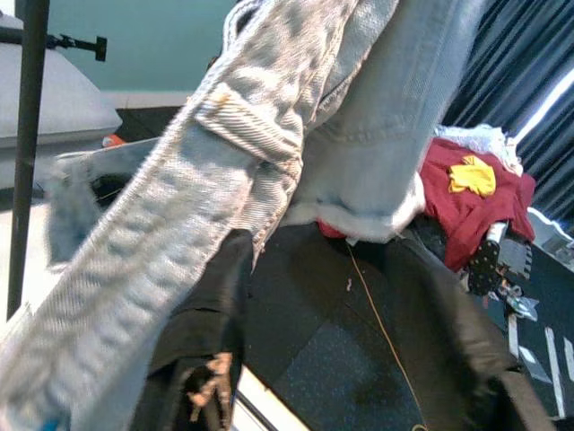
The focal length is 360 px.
The camera is separated from the spot at pixel <262, 390> by 914 millimeters.
In this image, the depth of the spot at pixel <290, 377> is roughly 963 millimeters.
The direct distance between the spot at pixel <497, 274> and the spot at pixel <262, 390> works out to 764 millimeters.
From the viewpoint of this photo, the spot at pixel <497, 274> is 1092 millimeters away.
